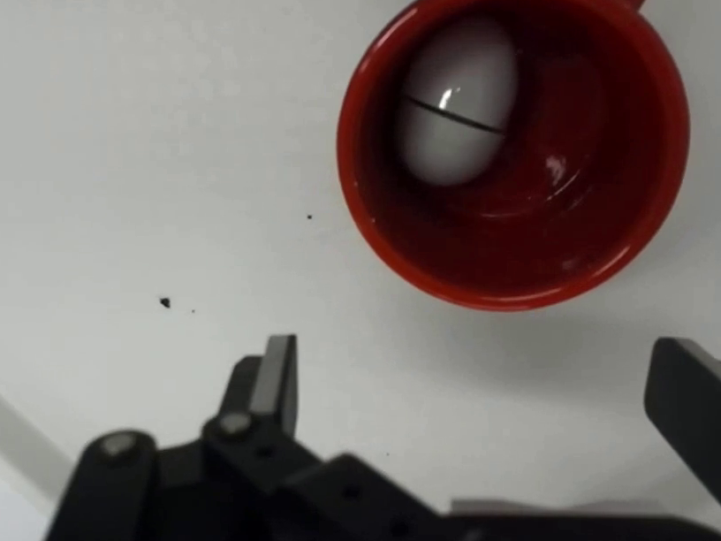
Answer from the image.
| measured depth of the red cup at [515, 301] | 193 millimeters. |
| direct distance the red cup at [515, 301]–the point at [402, 538] | 119 millimeters. |
| distance camera to the point at [494, 307] | 195 millimeters. |
| camera depth of the point at [72, 498] | 96 millimeters. |
| the point at [254, 50] depth value | 266 millimeters. |
| the point at [161, 39]-the point at [719, 376] closer to camera | The point at [719, 376]. |
| dist the point at [72, 498] to the point at [391, 413] | 220 millimeters. |
| distance the point at [161, 39] to the point at [254, 50] | 41 millimeters. |
